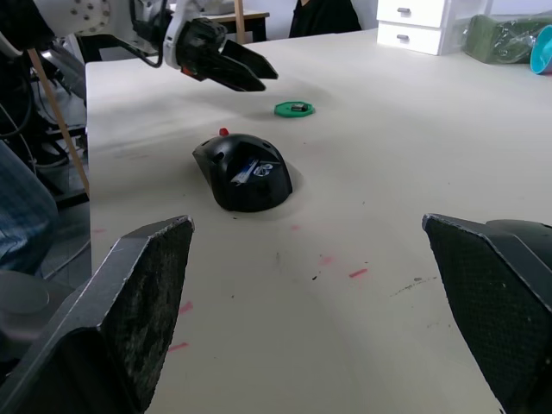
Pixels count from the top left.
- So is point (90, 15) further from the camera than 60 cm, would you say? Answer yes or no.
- no
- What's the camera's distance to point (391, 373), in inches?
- around 5.4 in
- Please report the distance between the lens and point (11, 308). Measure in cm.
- around 32.1 cm
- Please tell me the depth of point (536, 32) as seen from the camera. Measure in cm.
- around 51.1 cm
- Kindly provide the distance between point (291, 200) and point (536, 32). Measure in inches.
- around 21.2 in
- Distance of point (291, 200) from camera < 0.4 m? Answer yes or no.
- yes
